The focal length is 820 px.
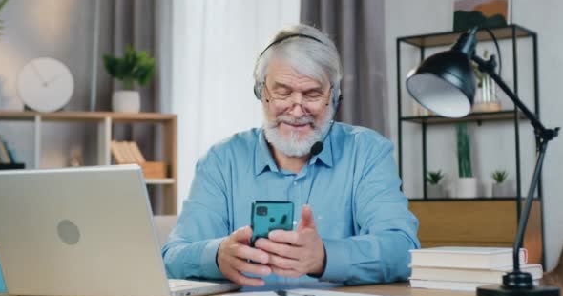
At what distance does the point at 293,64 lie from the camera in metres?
2.22

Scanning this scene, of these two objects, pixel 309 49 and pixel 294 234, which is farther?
pixel 309 49

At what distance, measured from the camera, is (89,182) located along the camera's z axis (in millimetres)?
1495

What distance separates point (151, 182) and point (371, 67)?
1.39 meters

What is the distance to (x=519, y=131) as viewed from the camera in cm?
404

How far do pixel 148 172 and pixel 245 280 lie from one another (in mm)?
2968

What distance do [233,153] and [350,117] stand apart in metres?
1.97

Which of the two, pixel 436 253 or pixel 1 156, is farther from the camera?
pixel 1 156

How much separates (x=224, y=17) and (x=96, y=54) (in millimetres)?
902

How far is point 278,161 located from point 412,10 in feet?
7.53

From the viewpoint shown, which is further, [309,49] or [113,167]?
[309,49]

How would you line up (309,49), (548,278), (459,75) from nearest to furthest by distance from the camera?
(459,75), (309,49), (548,278)

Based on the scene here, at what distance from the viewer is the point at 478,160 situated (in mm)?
4142

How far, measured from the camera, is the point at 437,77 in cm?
149

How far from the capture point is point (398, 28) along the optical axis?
4.40 meters

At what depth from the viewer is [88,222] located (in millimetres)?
1528

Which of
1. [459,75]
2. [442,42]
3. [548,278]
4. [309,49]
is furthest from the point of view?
[442,42]

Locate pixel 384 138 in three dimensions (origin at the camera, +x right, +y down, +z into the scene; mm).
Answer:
(287, -25, 2294)

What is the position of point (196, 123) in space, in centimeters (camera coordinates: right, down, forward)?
(-51, -14, 488)

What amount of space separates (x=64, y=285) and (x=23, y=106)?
3.47m

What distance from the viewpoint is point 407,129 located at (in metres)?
4.37

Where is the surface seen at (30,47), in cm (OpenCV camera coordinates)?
(-152, -61, 496)

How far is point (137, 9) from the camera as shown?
5.05 meters
